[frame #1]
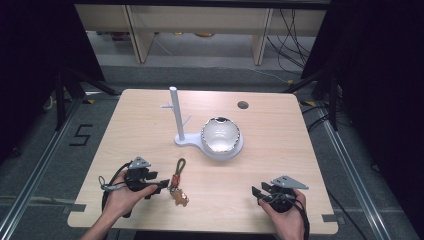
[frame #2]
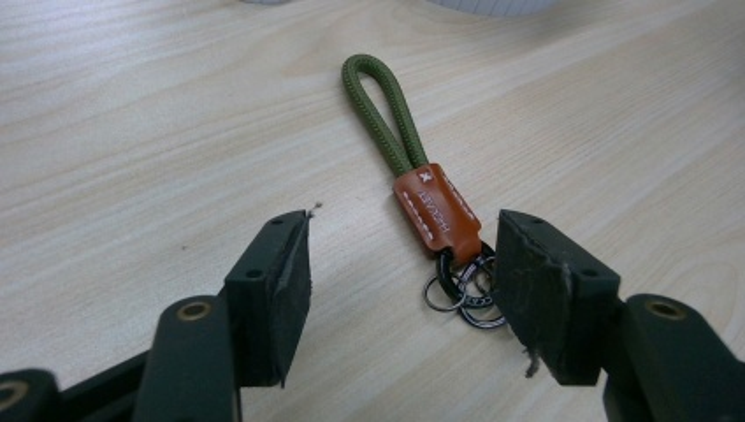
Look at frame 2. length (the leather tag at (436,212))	4.2cm
